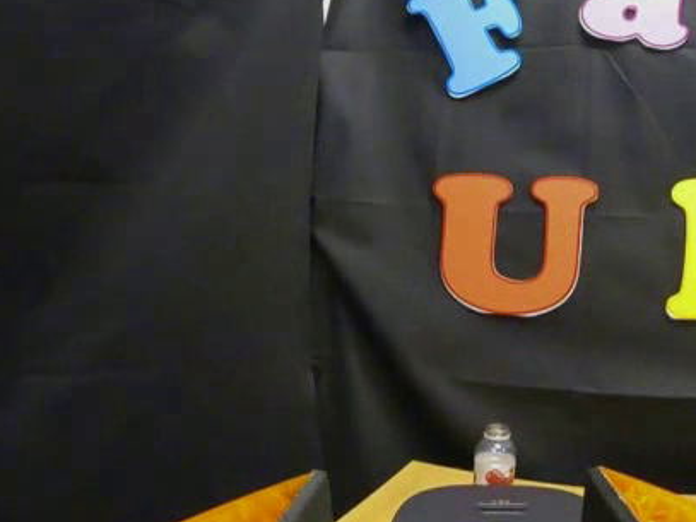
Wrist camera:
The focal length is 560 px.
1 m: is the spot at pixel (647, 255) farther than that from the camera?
no
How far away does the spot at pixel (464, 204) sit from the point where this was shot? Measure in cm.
100.0 cm
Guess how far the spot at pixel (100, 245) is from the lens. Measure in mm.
814 mm
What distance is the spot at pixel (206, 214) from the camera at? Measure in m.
0.940 m
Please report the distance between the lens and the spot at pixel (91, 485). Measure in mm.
800 mm
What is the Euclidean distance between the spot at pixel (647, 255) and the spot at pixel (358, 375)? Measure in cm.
62.0 cm
